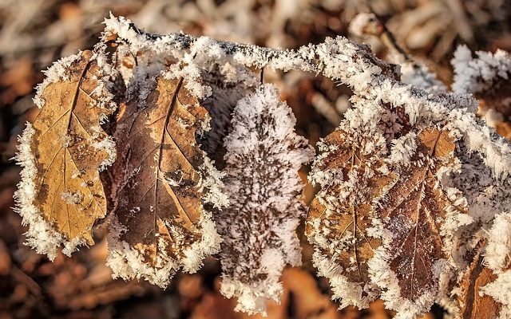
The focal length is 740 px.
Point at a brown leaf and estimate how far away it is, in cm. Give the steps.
Location: (160, 174)
Edges: (156, 282), (164, 78)
Apparent size = √((164 - 156)² + (282 - 78)²) = 204 px
Real size ≈ 8.0 cm
Distance from the camera = focal length · real size / apparent size = 740 · 8.0 / 204 = 29.0 cm
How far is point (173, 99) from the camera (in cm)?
29.1
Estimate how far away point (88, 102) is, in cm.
28.8
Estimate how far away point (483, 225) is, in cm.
31.4
